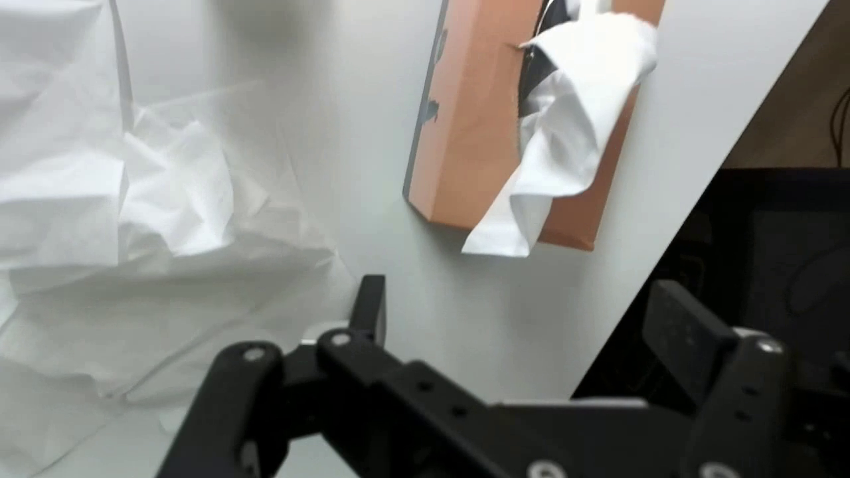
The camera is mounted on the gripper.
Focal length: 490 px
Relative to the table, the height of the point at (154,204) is 3.7cm.
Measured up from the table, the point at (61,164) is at 1.9cm.
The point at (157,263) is 4.3cm above the table.
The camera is 41.6cm above the table.
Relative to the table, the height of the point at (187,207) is 3.3cm.
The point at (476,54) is 12.6cm above the table.
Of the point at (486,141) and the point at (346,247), the point at (486,141) is higher.
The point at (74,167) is 2.0cm above the table.
